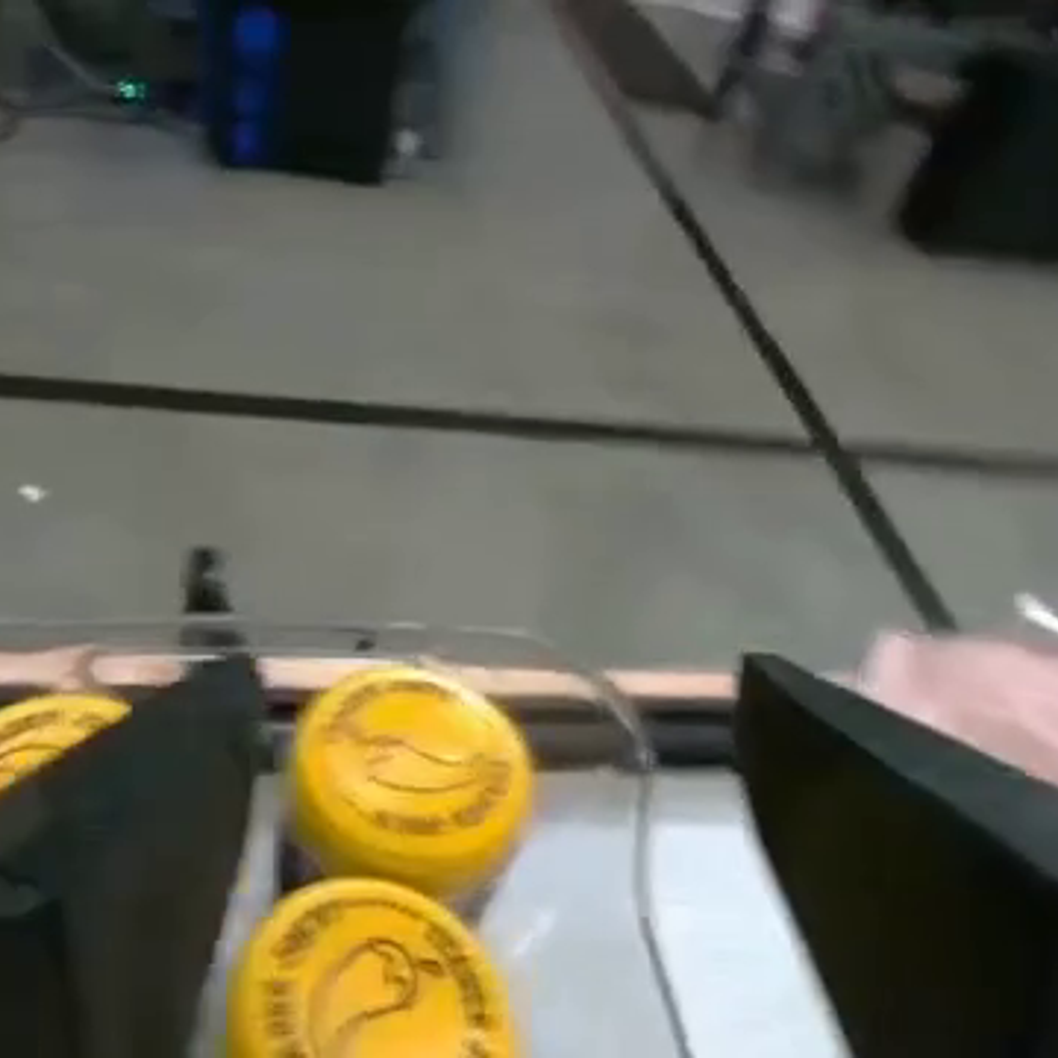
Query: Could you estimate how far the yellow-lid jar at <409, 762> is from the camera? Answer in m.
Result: Roughly 0.195 m.
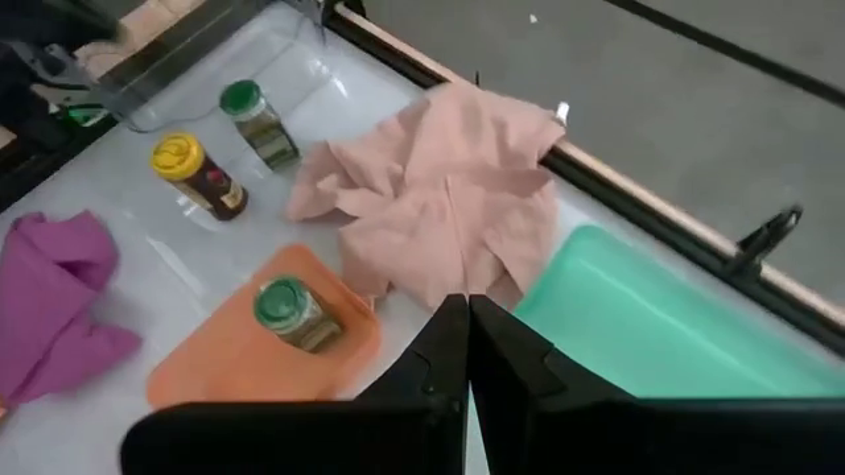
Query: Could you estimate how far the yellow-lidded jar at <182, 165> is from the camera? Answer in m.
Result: Roughly 0.411 m.
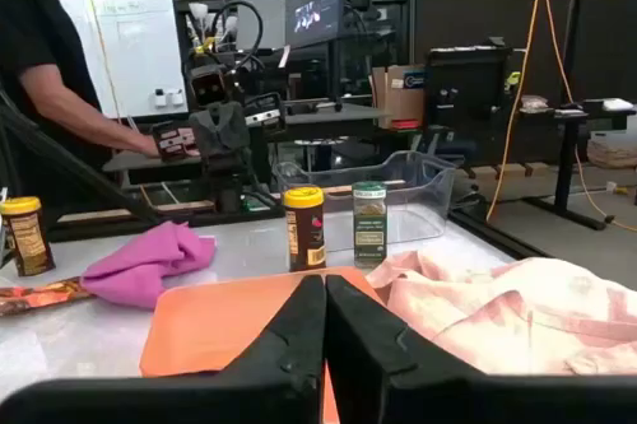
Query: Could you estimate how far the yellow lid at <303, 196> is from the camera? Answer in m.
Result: Roughly 0.502 m.
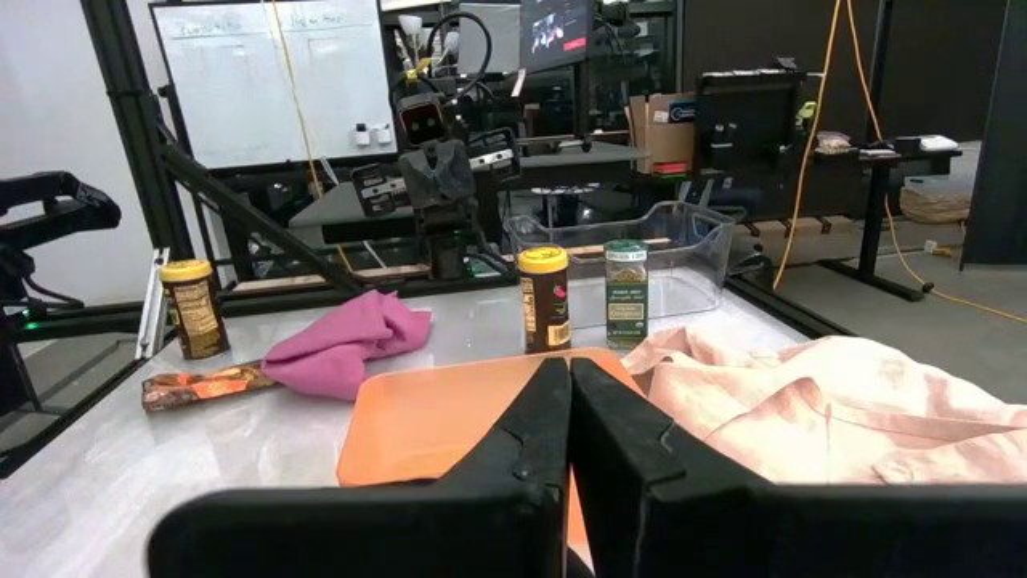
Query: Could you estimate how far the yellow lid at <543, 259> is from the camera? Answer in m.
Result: Roughly 0.502 m.
